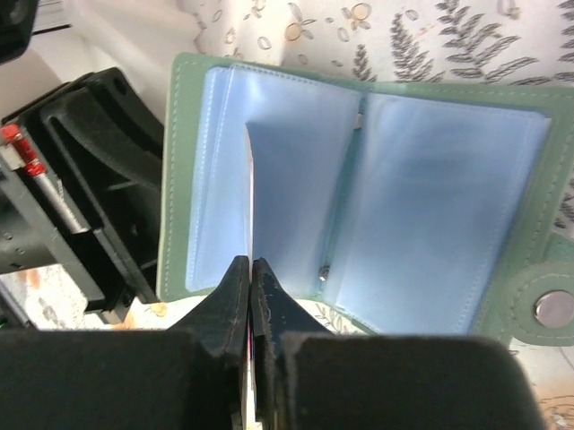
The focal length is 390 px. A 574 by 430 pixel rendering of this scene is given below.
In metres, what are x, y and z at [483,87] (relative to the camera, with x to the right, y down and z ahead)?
(0.068, -0.045, 0.142)

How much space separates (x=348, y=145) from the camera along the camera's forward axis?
15.3 cm

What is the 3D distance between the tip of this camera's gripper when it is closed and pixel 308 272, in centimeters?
2.7

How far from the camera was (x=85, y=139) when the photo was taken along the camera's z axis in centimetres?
13.5

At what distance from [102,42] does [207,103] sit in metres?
0.099

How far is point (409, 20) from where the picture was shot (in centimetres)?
15.6

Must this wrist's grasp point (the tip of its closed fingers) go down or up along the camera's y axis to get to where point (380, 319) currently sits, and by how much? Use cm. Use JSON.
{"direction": "down", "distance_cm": 2.0}

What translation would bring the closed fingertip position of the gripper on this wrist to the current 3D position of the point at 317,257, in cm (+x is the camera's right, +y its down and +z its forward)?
(2.6, -0.2, 1.5)

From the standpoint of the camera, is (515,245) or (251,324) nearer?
(251,324)

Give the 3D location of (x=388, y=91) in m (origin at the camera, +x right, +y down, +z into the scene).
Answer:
(0.040, -0.050, 0.160)

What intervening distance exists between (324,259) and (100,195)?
9.4cm

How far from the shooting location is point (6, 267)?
0.176 meters

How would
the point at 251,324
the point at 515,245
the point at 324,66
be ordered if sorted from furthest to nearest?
the point at 324,66 > the point at 515,245 > the point at 251,324

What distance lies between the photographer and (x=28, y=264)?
17.5 cm

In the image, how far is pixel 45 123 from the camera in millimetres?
131

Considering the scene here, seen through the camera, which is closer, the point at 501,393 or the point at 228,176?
the point at 501,393

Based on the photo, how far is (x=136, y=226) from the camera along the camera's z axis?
0.524 feet

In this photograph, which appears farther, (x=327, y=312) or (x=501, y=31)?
(x=327, y=312)

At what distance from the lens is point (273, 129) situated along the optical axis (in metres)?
0.140

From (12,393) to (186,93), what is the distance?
112 mm

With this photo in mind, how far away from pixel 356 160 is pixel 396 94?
2.9 cm

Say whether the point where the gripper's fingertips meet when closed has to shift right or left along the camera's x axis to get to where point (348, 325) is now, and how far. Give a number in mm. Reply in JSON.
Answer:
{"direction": "right", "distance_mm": 43}

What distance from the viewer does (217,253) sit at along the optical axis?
153 mm

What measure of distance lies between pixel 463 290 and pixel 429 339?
0.114m

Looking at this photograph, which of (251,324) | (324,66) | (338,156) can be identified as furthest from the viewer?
(324,66)

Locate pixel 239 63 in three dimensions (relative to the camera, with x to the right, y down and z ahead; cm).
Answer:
(-1.6, -5.1, 13.0)
